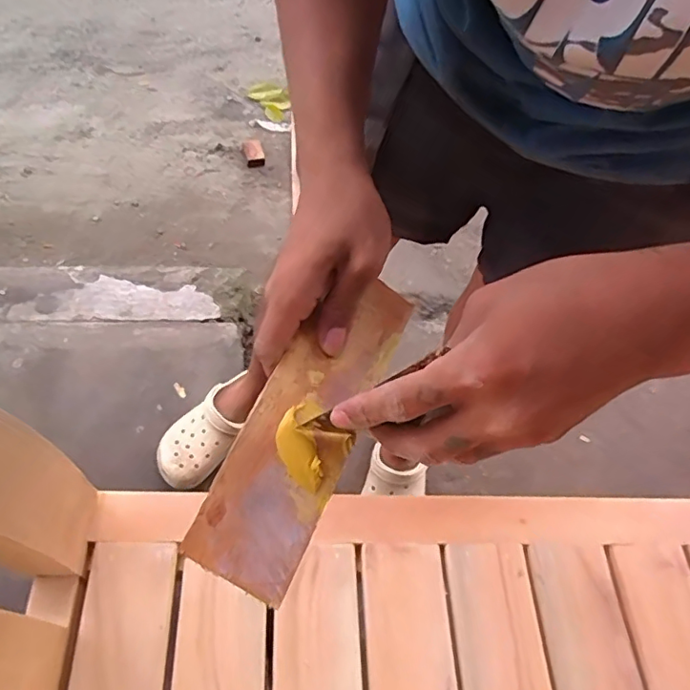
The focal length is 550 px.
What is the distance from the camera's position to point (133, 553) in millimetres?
490

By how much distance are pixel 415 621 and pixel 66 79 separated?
2002 mm

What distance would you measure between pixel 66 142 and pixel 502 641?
5.651 ft

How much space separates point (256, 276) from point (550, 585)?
40.66 inches

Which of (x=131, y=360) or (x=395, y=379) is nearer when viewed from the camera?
(x=395, y=379)

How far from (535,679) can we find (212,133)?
65.67 inches

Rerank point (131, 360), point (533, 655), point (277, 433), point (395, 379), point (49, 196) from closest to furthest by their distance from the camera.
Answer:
point (395, 379) → point (277, 433) → point (533, 655) → point (131, 360) → point (49, 196)

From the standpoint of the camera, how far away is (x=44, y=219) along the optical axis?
1421 mm

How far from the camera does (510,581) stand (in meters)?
0.53

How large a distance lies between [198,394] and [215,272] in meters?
0.32

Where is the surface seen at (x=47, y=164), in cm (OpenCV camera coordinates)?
(-87.1, -52.7, 155.2)

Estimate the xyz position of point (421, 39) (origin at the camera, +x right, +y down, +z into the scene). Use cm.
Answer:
(5.9, -24.1, 43.8)

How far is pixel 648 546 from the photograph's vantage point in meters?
0.57

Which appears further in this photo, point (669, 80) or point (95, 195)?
point (95, 195)

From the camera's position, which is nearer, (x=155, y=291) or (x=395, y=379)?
(x=395, y=379)

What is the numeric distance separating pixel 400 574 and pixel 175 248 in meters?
1.14

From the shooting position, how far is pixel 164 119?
1730mm

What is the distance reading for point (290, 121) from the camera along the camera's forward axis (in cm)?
176.9

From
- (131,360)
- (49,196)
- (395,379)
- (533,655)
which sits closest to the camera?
(395,379)

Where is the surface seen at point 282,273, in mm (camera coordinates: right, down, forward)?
(-35, -39, 300)

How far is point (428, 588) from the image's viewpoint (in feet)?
1.69

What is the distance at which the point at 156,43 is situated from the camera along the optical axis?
6.443 feet

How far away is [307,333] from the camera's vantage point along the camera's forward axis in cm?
32.1
